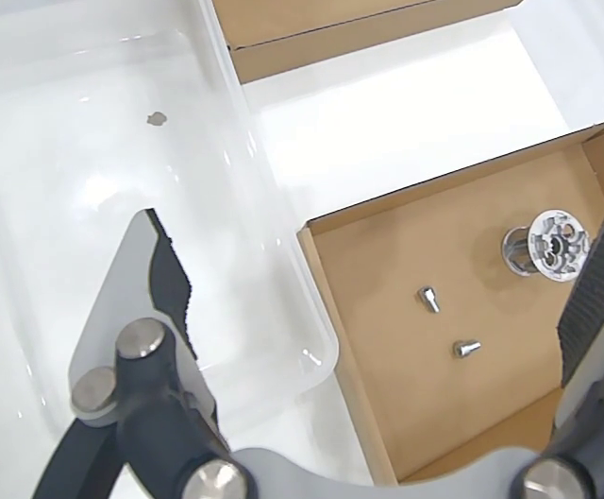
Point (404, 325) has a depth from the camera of 0.379 meters.
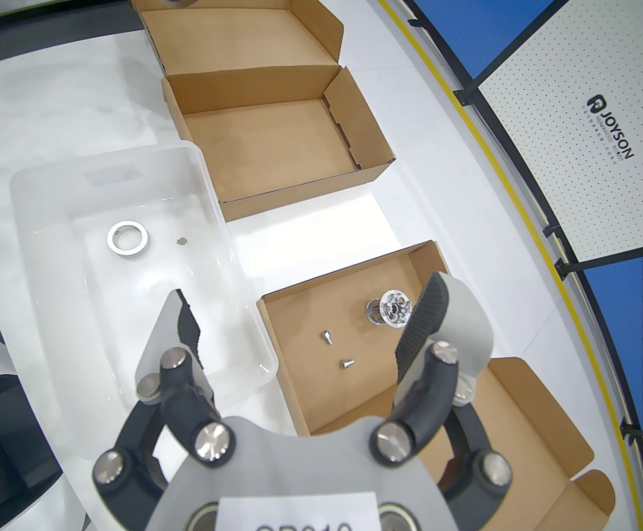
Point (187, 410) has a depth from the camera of 0.065 meters.
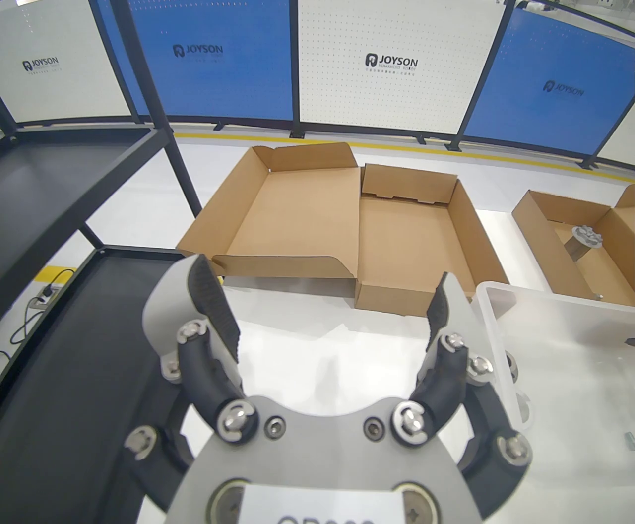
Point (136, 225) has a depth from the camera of 1.229 meters.
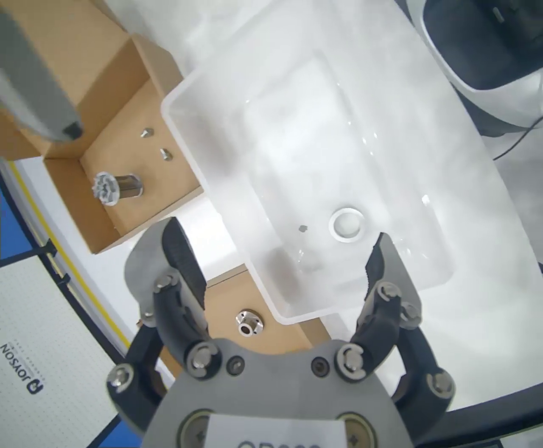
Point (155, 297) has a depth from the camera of 0.080 meters.
